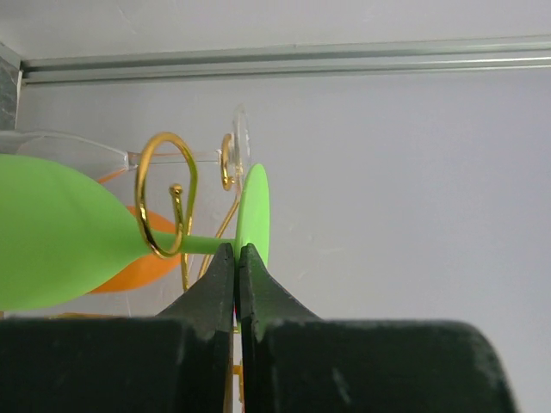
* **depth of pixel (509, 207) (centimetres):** 47.5
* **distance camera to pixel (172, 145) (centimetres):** 50.6
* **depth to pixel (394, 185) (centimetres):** 48.6
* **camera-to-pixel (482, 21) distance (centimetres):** 44.9
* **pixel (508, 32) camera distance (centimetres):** 46.9
